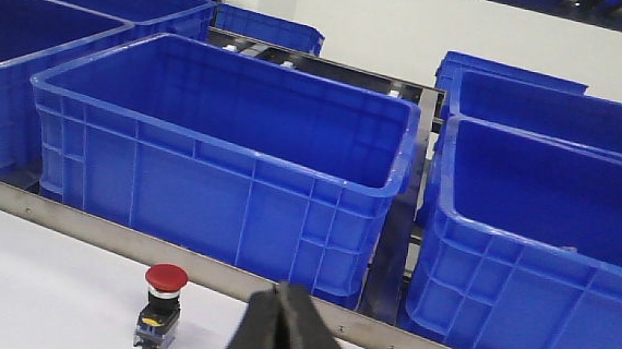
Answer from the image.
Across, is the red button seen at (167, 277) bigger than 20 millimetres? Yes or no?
Yes
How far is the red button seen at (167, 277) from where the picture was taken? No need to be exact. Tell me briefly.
The red button seen at (167, 277) lies at roughly 19 inches from the camera.
